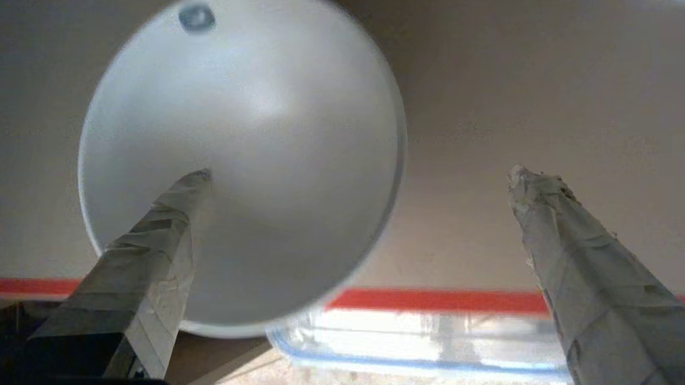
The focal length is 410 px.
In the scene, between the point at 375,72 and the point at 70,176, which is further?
the point at 70,176

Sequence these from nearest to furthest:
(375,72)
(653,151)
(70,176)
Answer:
(375,72) < (653,151) < (70,176)

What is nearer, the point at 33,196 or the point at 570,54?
the point at 570,54

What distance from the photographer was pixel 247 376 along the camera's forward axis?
69.0 cm

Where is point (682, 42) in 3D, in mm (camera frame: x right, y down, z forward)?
(139, -61, 172)

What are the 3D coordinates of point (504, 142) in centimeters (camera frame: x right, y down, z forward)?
(7.1, -2.2, 18.3)

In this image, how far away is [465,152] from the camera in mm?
186

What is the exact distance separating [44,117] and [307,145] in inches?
6.54

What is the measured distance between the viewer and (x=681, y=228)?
16.3 cm

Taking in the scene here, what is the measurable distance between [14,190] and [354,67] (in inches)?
8.45

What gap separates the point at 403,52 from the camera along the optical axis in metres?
0.198

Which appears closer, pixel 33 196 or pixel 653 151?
pixel 653 151

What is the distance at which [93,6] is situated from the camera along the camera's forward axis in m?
0.232

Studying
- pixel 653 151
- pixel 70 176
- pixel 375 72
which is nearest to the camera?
pixel 375 72

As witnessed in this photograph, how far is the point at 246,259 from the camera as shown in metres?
0.165

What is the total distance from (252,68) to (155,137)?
0.048 meters

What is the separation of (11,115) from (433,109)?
241 millimetres

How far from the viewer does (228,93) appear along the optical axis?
173mm

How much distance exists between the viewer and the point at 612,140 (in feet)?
0.568

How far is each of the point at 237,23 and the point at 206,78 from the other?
0.086 ft

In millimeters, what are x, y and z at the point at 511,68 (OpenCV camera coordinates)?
(76, -55, 186)

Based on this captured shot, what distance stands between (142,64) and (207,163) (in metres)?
0.046

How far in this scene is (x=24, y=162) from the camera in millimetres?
232
